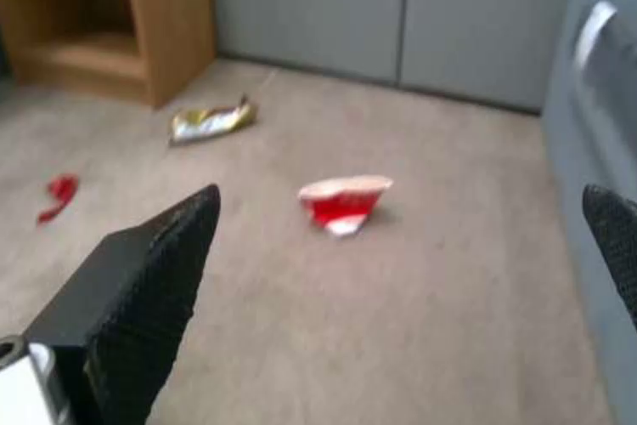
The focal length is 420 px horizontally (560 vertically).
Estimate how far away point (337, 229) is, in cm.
72.9
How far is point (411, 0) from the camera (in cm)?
106.8
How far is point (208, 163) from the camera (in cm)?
86.4
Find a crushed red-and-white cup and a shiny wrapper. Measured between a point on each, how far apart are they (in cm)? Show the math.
Crushed red-and-white cup: at (339, 205), depth ≈ 73.0 cm
Shiny wrapper: at (194, 124), depth ≈ 92.3 cm
Offset across the image ≈ 35.9 cm
Depth offset = 92.3 - 73.0 = 19.3 cm
Straight-line distance = √(offset across the image² + depth offset²) = √(35.9² + 19.3²) = 40.8 cm
